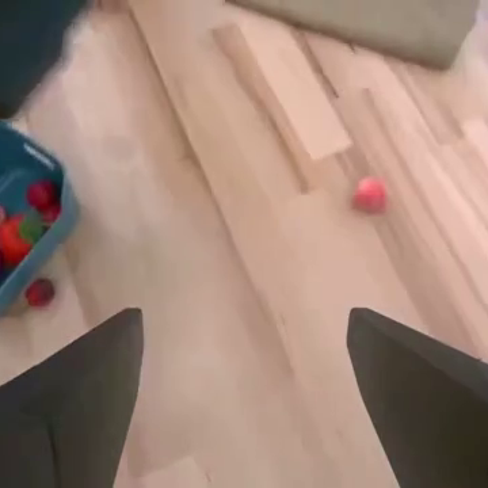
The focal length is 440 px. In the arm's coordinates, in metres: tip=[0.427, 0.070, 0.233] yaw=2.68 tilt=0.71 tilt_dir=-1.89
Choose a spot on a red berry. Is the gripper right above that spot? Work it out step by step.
Red berry: pixel (41, 290)
Spot straight below the gripper: (262, 376)
Offset right in the picture ≈ -0.174 m
Offset up in the picture ≈ 0.064 m
Picture right, in the arm's axes = (cos(yaw), sin(yaw)) = (cos(2.68), sin(2.68)) = (-0.895, 0.445)
Picture up, in the arm's axes = (-sin(yaw), cos(yaw)) = (-0.445, -0.895)
Move = offset right × picture right + offset up × picture up = -0.174 × (-0.895, 0.445) + 0.064 × (-0.445, -0.895) = (0.127, -0.135) m
Target = tip + move = (0.427, 0.070) + (0.127, -0.135) = (0.554, -0.065) m
Length of the move = √(0.127² + (-0.135)²) = 0.185 m
Lined up (within 0.02 m)? 0.185 ≥ 0.02, so no
